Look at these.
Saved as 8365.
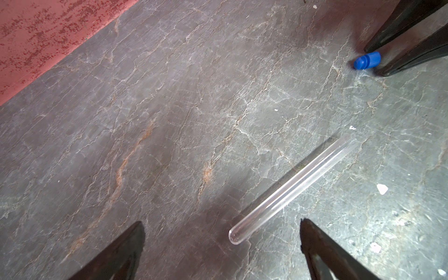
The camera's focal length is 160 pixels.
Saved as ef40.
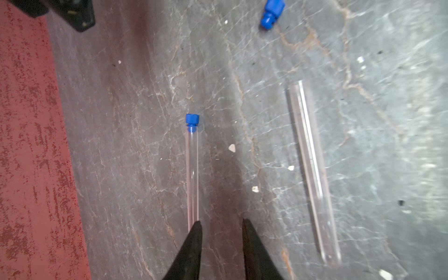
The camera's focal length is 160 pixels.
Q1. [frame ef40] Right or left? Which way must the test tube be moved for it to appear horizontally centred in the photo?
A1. left

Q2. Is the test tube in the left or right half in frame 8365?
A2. right

